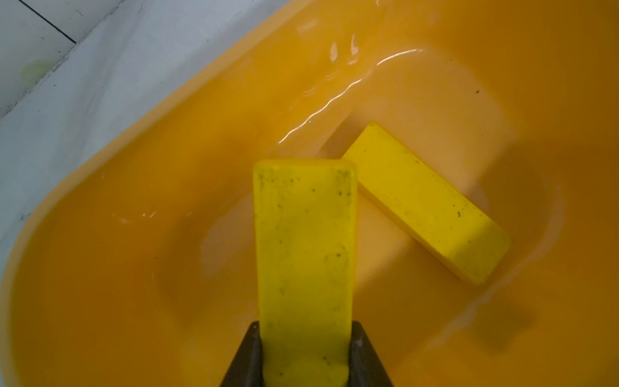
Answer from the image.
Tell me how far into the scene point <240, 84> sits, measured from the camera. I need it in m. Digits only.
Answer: 0.099
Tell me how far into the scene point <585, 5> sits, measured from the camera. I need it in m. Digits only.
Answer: 0.100
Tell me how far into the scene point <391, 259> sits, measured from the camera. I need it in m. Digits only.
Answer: 0.140
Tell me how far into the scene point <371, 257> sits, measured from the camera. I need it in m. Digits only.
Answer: 0.140
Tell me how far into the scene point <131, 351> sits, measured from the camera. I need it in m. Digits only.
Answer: 0.112
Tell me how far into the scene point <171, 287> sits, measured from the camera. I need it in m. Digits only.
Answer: 0.138
